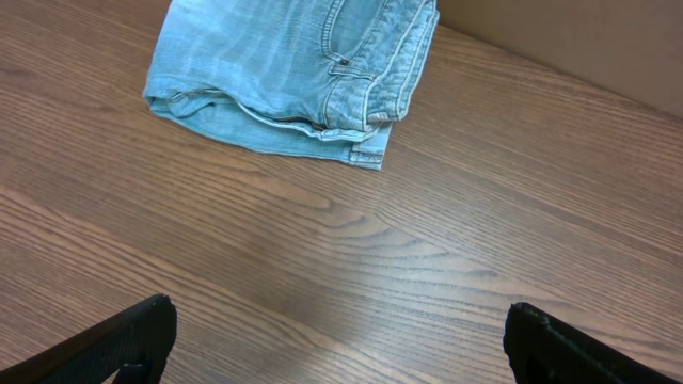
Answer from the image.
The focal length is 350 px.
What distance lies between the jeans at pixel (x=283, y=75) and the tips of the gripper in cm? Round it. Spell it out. Twenty-nine centimetres.
